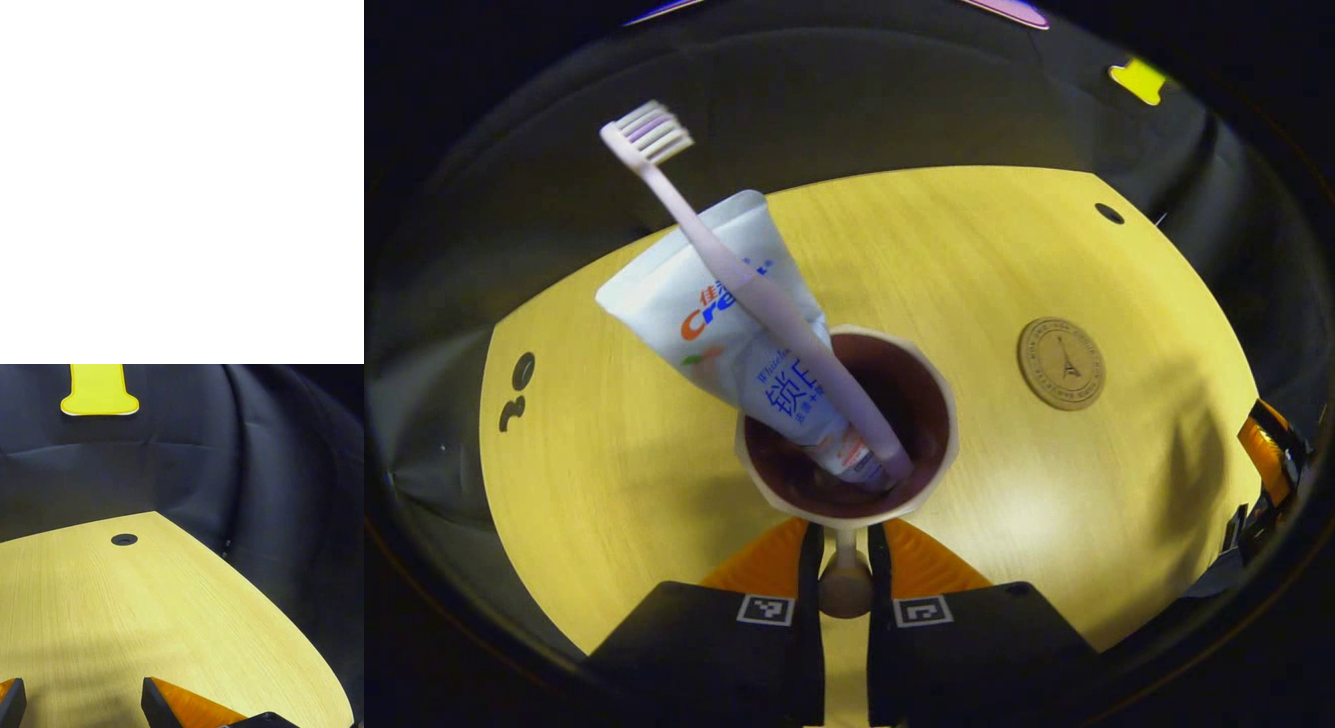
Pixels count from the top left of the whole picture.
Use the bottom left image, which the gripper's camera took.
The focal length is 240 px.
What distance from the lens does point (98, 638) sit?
230 mm

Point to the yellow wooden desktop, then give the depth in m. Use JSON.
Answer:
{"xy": [121, 620], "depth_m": 0.262}

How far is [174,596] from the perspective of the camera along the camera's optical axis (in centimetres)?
31.5

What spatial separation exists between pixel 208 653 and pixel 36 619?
22.2cm

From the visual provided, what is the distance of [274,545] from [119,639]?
46.5cm

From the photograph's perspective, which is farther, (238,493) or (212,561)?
(238,493)

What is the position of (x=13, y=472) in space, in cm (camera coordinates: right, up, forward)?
(-32.3, 19.5, 37.2)

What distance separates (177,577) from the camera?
358 millimetres

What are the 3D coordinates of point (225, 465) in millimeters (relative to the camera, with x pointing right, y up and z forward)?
(138, 244, 598)

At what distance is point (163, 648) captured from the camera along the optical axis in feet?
0.752

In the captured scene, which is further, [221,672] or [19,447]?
[19,447]

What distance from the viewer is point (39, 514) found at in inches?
18.14

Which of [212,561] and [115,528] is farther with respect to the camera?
[115,528]

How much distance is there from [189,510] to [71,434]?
37.4cm

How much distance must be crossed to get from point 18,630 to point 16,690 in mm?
170

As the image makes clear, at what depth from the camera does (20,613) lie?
24.3 centimetres

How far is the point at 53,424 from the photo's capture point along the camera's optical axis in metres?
0.368

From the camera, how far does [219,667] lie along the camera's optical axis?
0.214m
